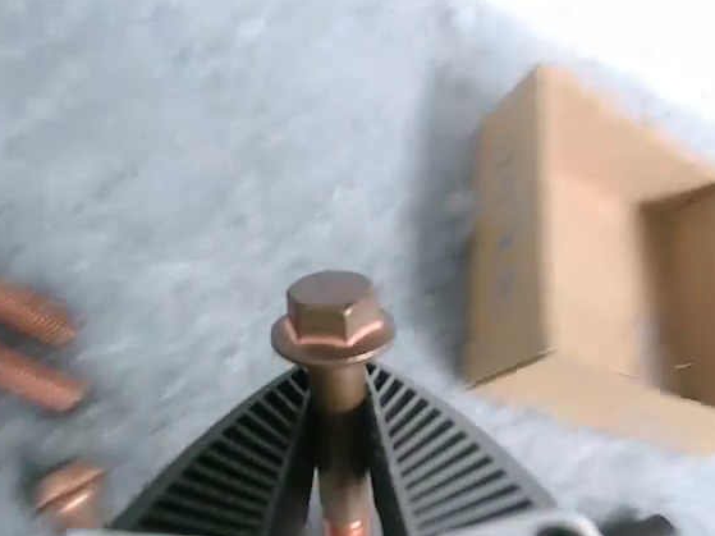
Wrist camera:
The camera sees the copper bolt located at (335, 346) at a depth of 103 millimeters.
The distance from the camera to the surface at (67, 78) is 220 millimeters.
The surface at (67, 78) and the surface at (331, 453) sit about 182 millimeters from each other.
